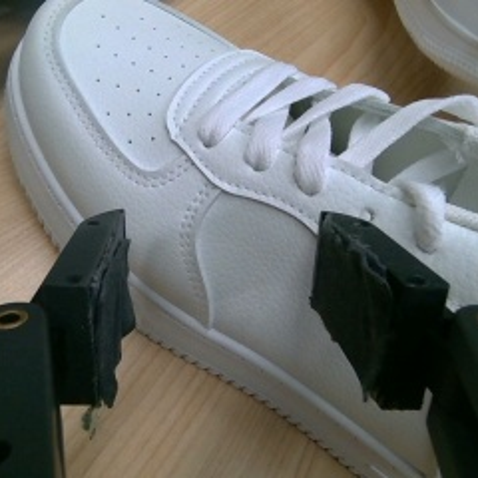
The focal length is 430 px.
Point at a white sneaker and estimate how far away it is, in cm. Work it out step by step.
Location: (148, 118)
Opposite edges: (253, 393), (345, 88)
Size in pixels = √((345 − 253)² + (393 − 88)²) = 319 px
Actual size ≈ 10.7 cm
Depth = focal length × actual size / size in pixels = 430 × 10.7 / 319 = 14.4 cm
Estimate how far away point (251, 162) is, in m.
0.124
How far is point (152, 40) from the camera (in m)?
0.151
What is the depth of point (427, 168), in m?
0.130
